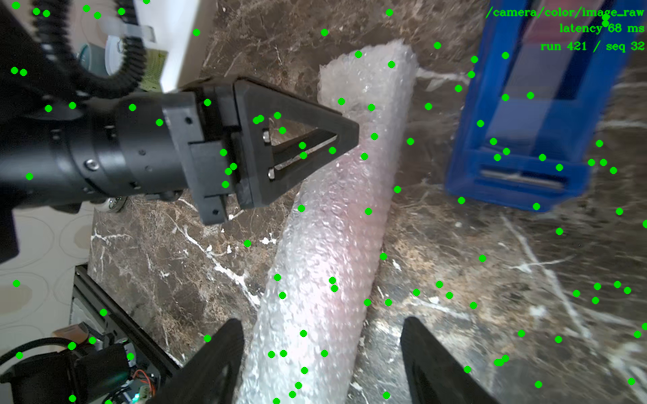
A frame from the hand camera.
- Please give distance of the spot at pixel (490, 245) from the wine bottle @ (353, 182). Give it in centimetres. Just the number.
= 10.7
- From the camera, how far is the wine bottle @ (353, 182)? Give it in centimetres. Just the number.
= 16.2
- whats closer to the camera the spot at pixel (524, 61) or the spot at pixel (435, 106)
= spot at pixel (524, 61)
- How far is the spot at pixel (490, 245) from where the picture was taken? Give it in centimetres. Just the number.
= 16.3
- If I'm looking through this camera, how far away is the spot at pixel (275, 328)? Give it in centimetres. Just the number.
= 16.3
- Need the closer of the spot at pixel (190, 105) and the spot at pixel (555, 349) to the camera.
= spot at pixel (190, 105)
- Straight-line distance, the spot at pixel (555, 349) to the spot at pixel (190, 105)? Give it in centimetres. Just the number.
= 24.7
